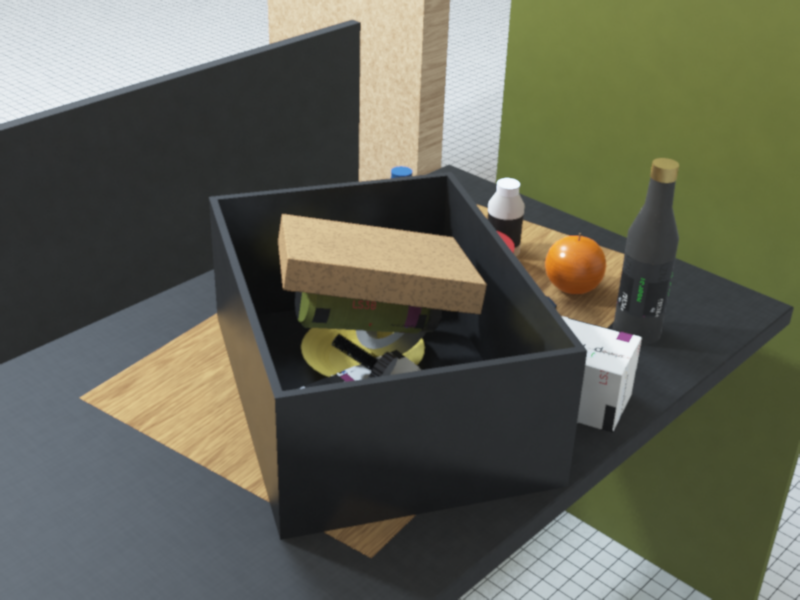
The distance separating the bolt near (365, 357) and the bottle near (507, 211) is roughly 1.4ft.
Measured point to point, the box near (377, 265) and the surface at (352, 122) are 2.8ft apart.
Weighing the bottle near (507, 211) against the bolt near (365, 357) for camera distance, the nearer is the bolt.
